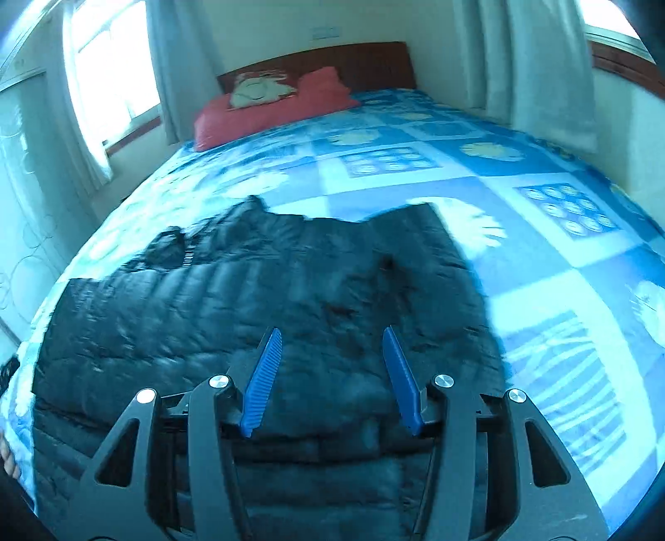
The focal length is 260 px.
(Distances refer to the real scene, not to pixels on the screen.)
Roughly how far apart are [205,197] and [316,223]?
0.342m

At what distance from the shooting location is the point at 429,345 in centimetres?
15.3

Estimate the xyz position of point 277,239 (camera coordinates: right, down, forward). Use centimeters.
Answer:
(-6.3, -3.4, 27.8)

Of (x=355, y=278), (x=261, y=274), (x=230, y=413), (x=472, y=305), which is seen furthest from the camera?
(x=261, y=274)

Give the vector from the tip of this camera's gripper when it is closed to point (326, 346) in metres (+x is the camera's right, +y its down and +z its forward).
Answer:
(-0.007, 0.018, 0.048)

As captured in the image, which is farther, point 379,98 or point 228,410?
point 379,98

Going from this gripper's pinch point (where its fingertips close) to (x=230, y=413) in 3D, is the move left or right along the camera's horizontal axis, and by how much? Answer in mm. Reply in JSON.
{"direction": "left", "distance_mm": 32}

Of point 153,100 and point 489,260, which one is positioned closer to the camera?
point 489,260

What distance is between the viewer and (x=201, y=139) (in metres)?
1.015

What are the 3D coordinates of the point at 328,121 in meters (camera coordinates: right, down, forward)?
(-0.019, -0.540, 0.824)

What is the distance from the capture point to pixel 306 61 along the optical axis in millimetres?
1102

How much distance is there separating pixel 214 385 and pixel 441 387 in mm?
71

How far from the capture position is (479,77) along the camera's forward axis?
1.674ft

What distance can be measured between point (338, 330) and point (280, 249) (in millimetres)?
118

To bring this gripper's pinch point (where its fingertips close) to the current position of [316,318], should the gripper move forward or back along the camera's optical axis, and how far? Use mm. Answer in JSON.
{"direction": "forward", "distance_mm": 65}

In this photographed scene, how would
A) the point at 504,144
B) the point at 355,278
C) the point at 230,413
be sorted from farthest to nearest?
the point at 504,144
the point at 355,278
the point at 230,413

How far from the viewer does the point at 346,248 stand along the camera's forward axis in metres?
0.233

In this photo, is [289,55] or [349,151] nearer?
[349,151]

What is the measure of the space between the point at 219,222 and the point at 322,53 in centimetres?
139.2

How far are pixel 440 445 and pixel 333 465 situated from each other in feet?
0.332

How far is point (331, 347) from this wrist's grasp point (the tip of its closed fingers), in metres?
0.050

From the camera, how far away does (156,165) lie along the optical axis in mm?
1414

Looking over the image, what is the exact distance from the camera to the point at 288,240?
0.894 ft

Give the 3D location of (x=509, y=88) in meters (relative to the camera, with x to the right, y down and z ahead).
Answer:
(0.429, -0.443, 0.398)

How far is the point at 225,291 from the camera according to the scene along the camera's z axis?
23.2 cm

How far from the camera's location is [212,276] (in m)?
0.250

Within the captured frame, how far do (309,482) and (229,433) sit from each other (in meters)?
0.093
